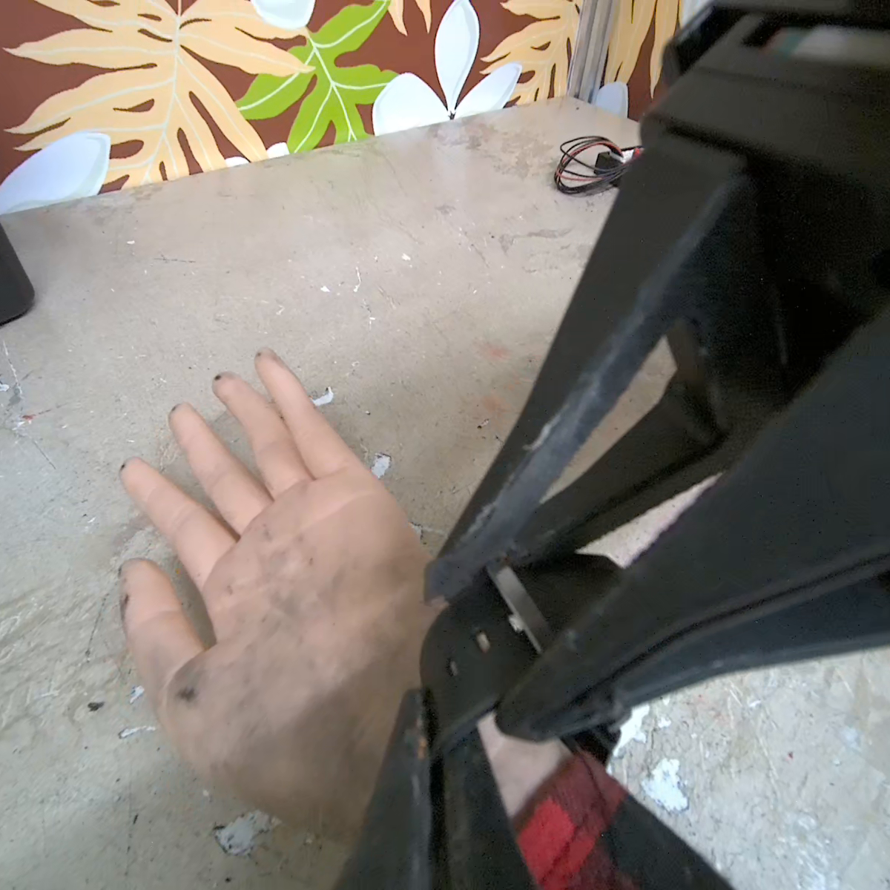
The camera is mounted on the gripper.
**For alignment with the black holed strap at (x=472, y=647), what lateral step should the arm take? Use a full sentence.**
The horizontal offset in the image from the tool tip to the black holed strap at (x=472, y=647) is 0.6 centimeters right.

**I'd like the distance from the camera to the black holed strap at (x=472, y=647). Use a full sentence.**
Along the camera's viewing axis, the black holed strap at (x=472, y=647) is 8.9 centimeters out.

